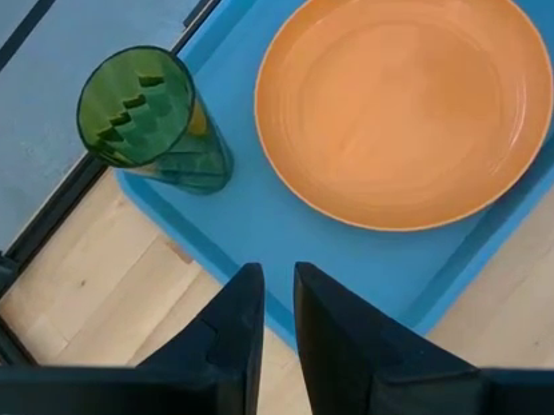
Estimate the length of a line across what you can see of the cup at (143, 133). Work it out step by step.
Real size ≈ 8.4 cm
Edge pixels: (97, 157), (202, 104)
Apparent size = √((202 - 97)² + (157 - 104)²) = 118 px
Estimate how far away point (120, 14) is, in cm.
160.5
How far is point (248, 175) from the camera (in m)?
0.432
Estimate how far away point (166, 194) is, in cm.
45.3
